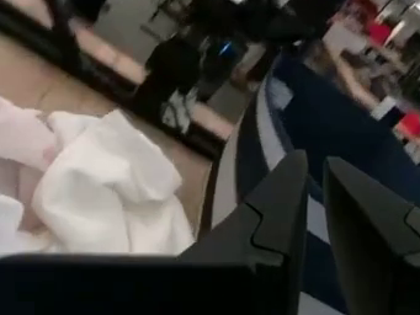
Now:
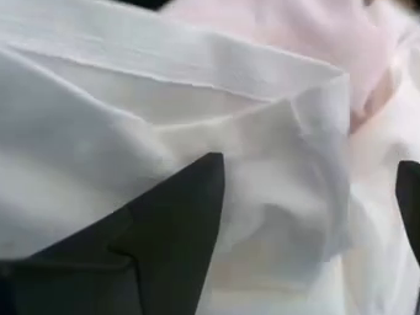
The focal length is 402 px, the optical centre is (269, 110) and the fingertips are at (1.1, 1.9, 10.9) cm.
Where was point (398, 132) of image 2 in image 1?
[72, 165]
